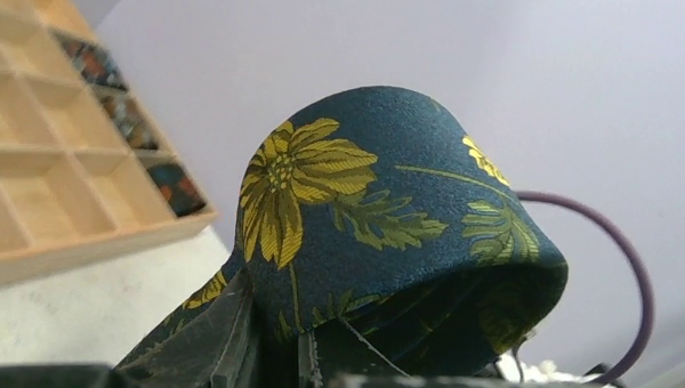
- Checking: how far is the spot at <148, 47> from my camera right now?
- Approx. 0.852 m.
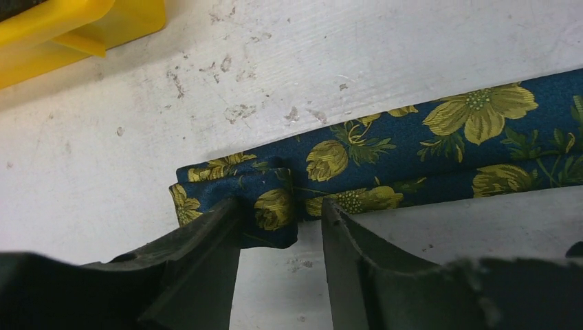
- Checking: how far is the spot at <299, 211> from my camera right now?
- Approx. 0.168 m.
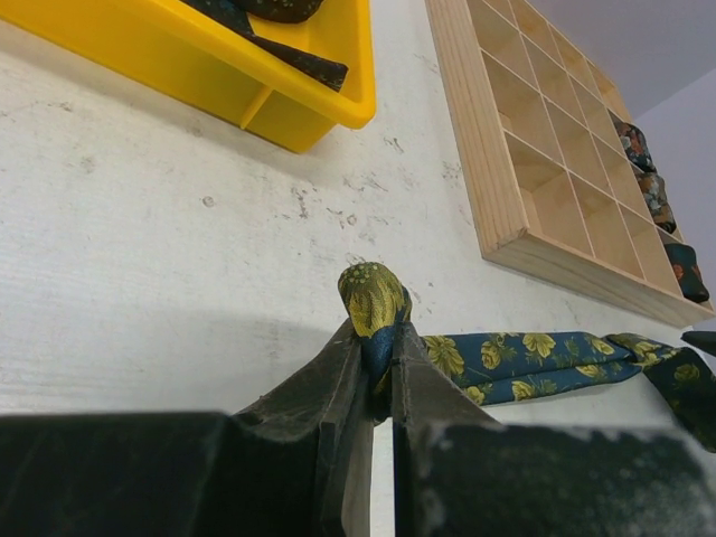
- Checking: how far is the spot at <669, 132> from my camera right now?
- Approx. 0.838 m.
